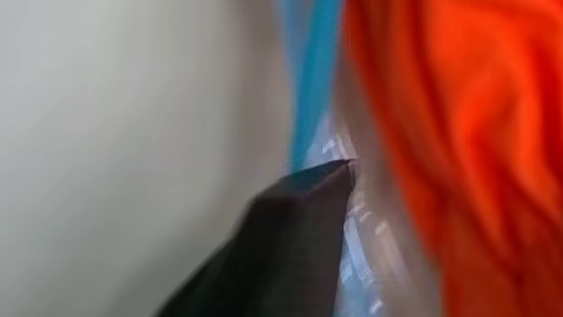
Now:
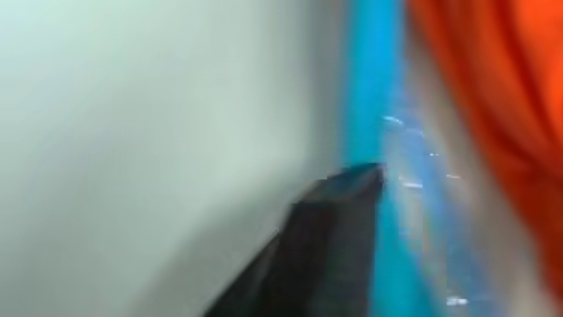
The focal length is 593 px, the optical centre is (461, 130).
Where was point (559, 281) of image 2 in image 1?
moved
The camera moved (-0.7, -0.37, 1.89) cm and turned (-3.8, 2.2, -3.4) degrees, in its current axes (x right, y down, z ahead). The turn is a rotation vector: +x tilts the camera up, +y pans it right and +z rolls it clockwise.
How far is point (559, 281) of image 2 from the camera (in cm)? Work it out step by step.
Match in image 1: it moved, so can't triangulate
Estimated depth ≈ 12.5 cm
